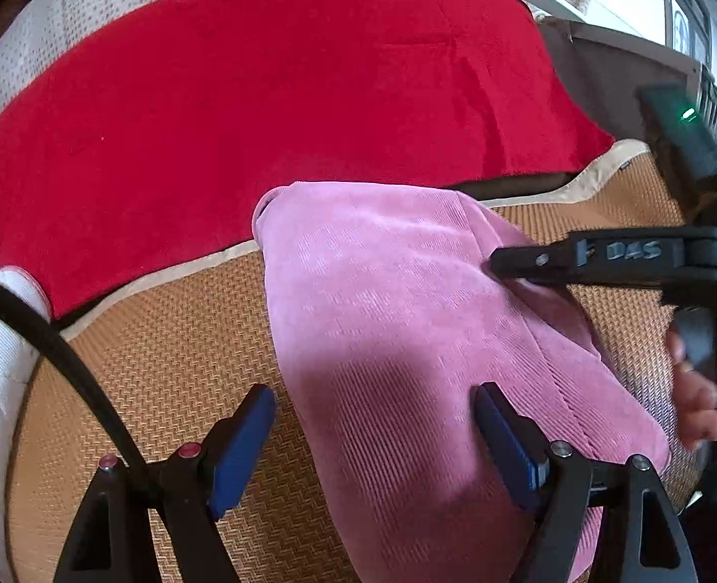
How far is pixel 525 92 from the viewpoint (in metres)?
0.493

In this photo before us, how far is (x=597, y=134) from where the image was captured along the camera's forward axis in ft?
1.680

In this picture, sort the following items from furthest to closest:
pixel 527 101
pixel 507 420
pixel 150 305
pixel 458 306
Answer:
pixel 527 101, pixel 150 305, pixel 458 306, pixel 507 420

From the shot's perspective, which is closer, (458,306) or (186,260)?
(458,306)

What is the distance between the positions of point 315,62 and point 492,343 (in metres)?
0.471

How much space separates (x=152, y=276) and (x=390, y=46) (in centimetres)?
52.0

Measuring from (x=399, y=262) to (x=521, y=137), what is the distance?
53.2 centimetres

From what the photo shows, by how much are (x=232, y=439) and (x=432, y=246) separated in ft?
0.461

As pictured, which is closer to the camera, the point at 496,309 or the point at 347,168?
the point at 496,309

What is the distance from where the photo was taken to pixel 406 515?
0.090 metres

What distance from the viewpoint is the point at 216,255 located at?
1.269ft

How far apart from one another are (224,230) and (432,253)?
1.071 feet

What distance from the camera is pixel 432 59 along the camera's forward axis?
0.425 metres

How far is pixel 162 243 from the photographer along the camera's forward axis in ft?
1.213

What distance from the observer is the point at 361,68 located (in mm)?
400

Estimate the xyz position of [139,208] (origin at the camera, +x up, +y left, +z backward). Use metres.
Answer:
(0.121, 0.316, -0.351)

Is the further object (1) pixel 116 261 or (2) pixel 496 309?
(1) pixel 116 261

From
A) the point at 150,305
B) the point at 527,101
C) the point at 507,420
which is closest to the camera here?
the point at 507,420

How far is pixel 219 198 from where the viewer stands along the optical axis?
38.5 cm

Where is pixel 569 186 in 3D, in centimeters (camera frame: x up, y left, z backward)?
(23.1, -44.5, -52.0)

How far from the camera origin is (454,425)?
0.106 metres

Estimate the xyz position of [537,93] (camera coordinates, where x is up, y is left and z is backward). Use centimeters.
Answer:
(45.4, -39.6, -50.4)

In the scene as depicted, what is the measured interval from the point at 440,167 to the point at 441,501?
0.473 metres
